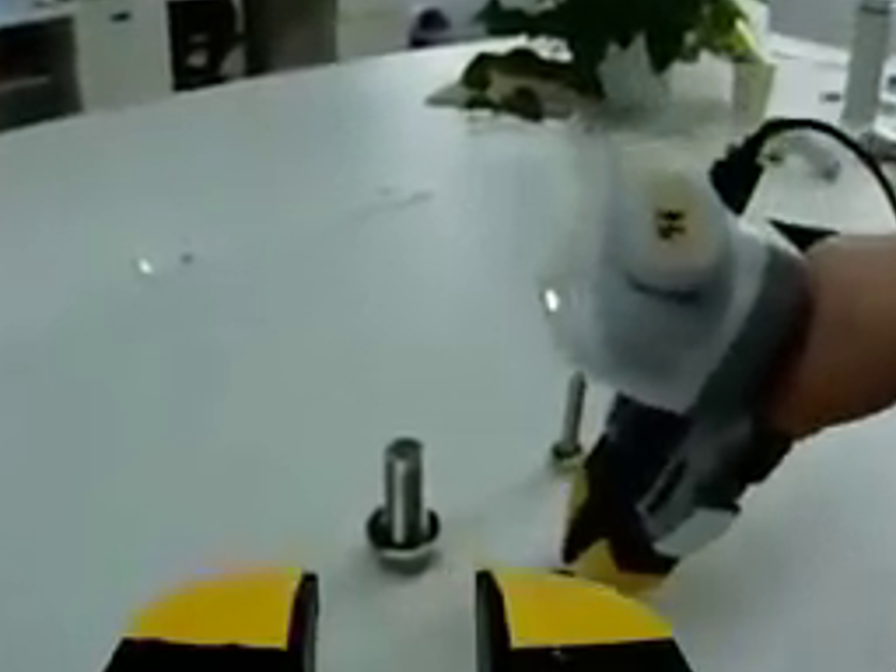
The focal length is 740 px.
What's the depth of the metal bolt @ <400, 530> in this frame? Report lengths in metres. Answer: 0.32 m
